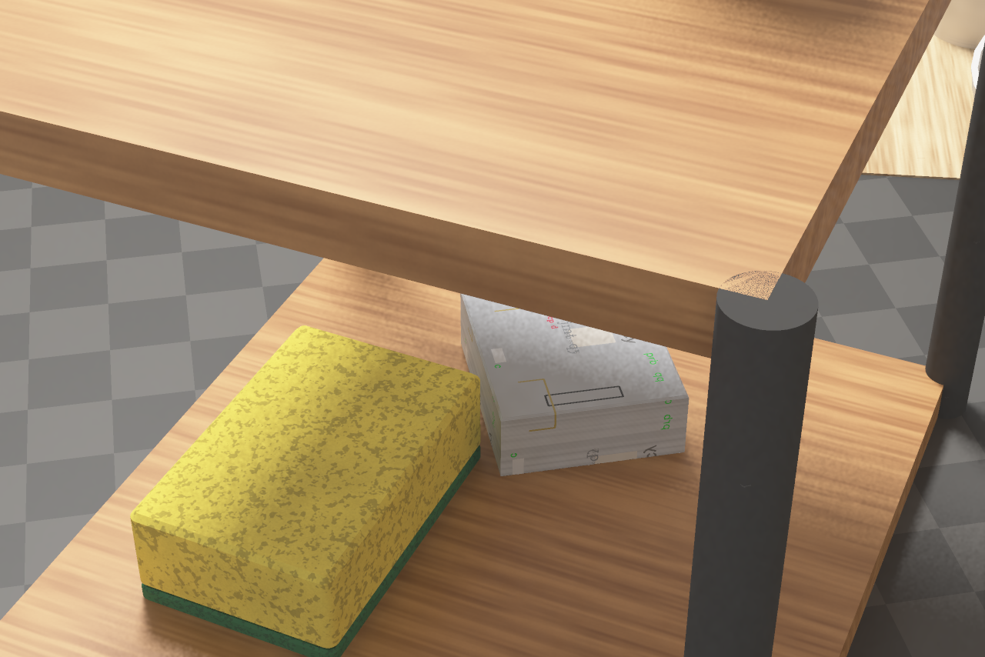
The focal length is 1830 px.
What is the distance between the camera and the sponge at pixel (309, 491)?
(1) 0.29 m
(2) 0.42 m
(3) 0.86 m
(4) 0.60 m
(4)
Need depth of the box at pixel (569, 391) from the camera.
(1) 0.35 m
(2) 0.66 m
(3) 1.25 m
(4) 0.18 m
(2)
I'd like to know the distance between the surface at (927, 488) and the sponge at pixel (309, 491).
(1) 0.06 m
(2) 0.12 m
(3) 0.24 m
(3)
the depth at the surface at (474, 621)?
(1) 0.60 m
(2) 0.33 m
(3) 1.09 m
(1)
